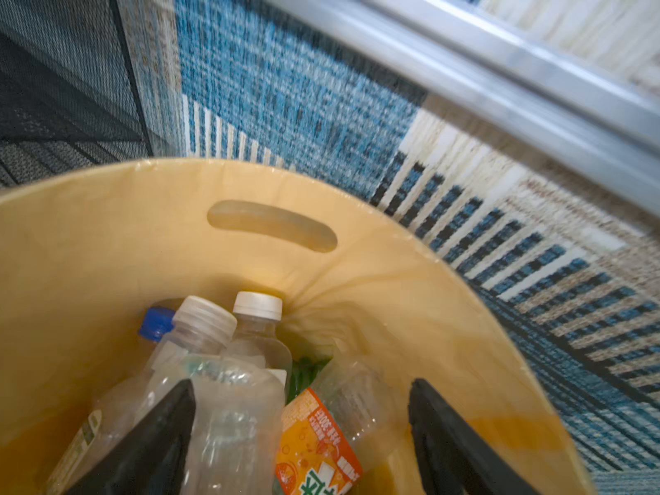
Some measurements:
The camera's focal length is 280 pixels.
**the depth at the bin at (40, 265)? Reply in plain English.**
Approximately 11.1 cm.

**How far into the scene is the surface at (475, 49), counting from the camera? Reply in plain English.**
Roughly 12.8 cm.

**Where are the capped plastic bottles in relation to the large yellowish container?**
The capped bottles are inside the large yellowish container.

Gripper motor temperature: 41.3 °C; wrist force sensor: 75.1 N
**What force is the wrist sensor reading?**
75.1 N

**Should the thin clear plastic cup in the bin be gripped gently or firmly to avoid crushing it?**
Gently

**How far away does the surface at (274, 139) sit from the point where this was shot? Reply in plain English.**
The surface at (274, 139) sits about 25.0 cm away.

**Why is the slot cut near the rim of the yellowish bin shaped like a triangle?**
The slot isn't a triangle; it is a long, rounded, slightly curved shape.

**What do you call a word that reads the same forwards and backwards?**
A palindrome

